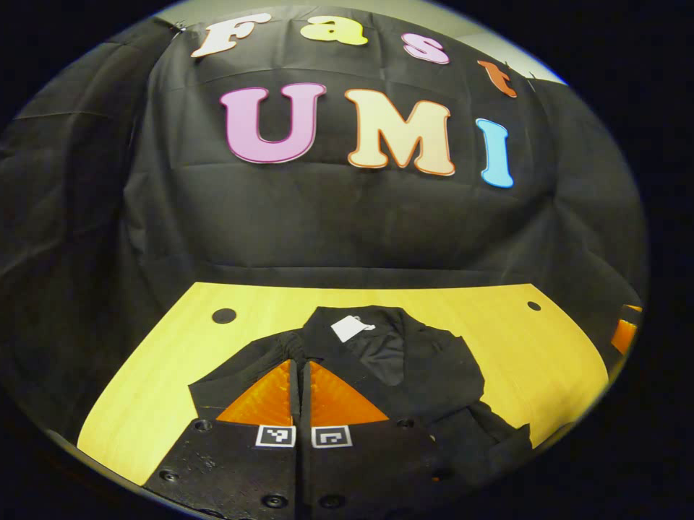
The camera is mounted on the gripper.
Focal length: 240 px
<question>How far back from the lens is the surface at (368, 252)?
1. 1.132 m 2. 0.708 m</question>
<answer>2</answer>
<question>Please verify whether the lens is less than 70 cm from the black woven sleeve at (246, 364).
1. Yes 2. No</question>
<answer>1</answer>
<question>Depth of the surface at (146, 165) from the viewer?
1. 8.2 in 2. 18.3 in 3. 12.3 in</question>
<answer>2</answer>
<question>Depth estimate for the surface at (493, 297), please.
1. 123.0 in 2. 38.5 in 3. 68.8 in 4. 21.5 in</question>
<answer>4</answer>
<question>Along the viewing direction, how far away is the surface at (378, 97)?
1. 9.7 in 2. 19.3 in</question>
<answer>2</answer>
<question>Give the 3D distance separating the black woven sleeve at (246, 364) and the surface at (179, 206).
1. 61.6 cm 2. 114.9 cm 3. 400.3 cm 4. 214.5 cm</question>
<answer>1</answer>
